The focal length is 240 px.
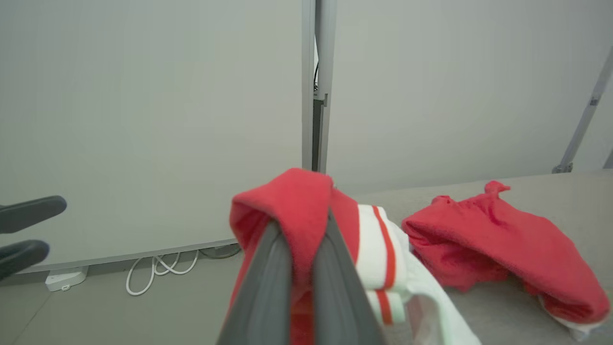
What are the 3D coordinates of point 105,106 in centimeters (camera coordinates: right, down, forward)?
(-43.4, -14.0, 49.7)

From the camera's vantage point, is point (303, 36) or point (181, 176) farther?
point (181, 176)

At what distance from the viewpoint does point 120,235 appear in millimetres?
632

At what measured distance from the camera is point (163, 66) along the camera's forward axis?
0.493m

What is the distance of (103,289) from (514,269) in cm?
91.9

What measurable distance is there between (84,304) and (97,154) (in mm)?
422

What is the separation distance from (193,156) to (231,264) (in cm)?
36.9

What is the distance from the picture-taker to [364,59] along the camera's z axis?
59.3 centimetres

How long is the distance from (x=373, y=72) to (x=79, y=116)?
0.696m

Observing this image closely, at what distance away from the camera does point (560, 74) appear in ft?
2.453

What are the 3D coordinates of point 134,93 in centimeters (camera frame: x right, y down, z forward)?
(-37.0, -16.9, 50.1)

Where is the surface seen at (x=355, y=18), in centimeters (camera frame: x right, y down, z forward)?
(12.0, -35.9, 54.5)

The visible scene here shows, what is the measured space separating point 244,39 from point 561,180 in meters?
0.768

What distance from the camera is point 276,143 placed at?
628mm

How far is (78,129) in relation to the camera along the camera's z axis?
1.645 feet

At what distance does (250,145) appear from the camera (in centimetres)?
61.4

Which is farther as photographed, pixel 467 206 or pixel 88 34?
pixel 88 34

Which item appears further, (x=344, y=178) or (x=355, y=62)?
(x=344, y=178)

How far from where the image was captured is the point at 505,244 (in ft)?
0.690

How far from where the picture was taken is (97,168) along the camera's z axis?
54.6cm

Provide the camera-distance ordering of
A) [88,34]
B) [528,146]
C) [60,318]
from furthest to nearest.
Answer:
[528,146], [60,318], [88,34]

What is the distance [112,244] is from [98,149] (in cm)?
28.2

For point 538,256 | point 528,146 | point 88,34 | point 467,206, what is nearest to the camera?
point 538,256
